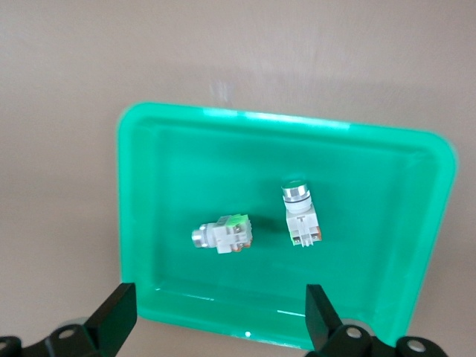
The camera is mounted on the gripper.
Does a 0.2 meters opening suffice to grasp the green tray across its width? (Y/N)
N.
